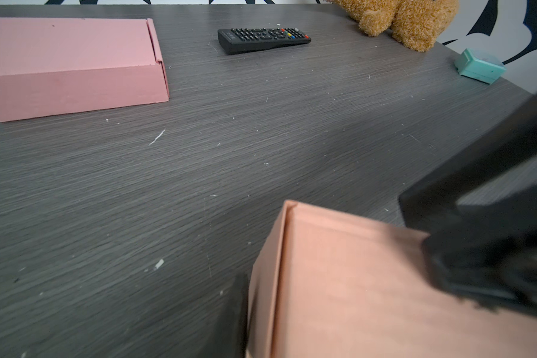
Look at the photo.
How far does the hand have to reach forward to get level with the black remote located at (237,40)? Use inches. 11.4in or so.
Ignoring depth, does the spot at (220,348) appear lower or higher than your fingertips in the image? The spot at (220,348) is lower in the image.
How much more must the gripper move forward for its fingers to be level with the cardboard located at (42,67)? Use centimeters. Approximately 13.4cm.
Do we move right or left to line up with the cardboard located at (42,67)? My answer: left.
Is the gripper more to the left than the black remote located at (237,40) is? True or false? False
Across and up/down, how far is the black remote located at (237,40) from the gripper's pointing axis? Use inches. Move the gripper 1.0in to the left and 4.6in up.
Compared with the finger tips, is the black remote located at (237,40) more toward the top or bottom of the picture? The black remote located at (237,40) is closer to the top edge than the finger tips.
